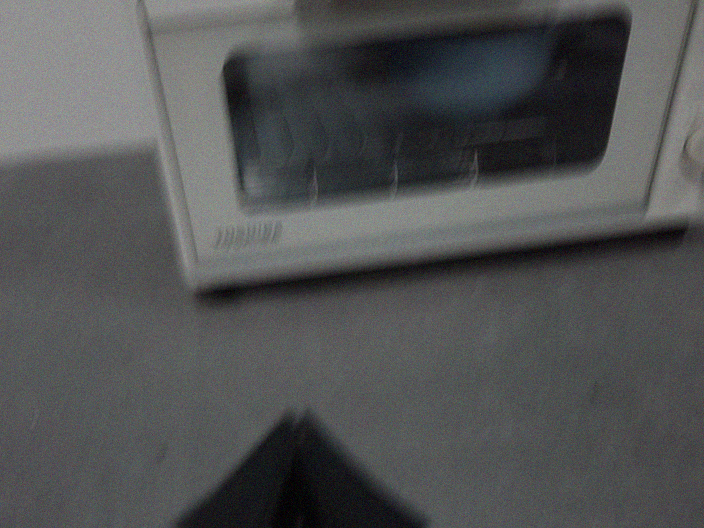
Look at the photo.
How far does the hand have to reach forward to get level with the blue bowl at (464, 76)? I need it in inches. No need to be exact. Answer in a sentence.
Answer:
Along where the gripper points, the separation between its tips and the blue bowl at (464, 76) is 10 inches.
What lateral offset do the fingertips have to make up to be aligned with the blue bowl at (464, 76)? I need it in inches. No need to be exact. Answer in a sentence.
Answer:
The arm's lateral step to align the jaws with the blue bowl at (464, 76) is 4 inches right.
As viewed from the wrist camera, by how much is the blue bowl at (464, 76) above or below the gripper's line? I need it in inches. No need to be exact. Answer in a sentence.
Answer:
In end-effector coordinates, the vertical delta from the gripper's pointing axis to the blue bowl at (464, 76) is 3 inches up.
